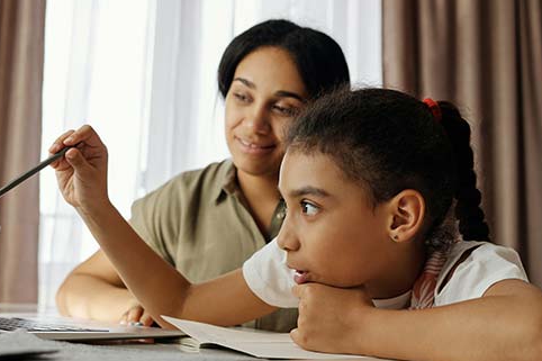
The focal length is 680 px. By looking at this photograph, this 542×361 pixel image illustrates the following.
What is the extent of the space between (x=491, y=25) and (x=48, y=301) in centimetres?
206

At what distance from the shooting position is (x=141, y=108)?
2.36 m

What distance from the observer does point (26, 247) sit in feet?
6.84

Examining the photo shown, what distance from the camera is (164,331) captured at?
0.87 meters

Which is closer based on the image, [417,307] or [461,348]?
[461,348]

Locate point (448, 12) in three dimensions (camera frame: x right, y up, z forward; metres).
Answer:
(0.73, 0.69, 2.83)

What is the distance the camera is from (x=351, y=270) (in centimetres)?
89

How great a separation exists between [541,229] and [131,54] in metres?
1.74

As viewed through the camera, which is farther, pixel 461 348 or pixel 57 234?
pixel 57 234

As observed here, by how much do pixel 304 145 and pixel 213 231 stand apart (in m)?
0.57

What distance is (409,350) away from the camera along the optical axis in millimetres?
669

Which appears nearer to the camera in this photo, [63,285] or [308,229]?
[308,229]

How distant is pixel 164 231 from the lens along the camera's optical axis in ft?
4.93

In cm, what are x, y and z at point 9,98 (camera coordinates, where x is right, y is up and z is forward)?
(-83, 26, 212)

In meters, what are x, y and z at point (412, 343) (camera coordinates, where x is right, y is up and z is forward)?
(0.14, -0.16, 0.67)

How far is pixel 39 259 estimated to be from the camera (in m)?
2.16

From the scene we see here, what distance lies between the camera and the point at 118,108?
232 centimetres

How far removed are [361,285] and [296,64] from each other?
665mm

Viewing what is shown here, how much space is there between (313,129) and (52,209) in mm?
1458

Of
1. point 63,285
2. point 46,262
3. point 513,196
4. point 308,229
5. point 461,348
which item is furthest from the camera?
point 513,196

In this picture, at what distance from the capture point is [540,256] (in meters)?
2.72

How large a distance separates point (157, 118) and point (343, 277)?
5.28 feet

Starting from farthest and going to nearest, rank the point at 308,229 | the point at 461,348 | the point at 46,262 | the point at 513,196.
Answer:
1. the point at 513,196
2. the point at 46,262
3. the point at 308,229
4. the point at 461,348
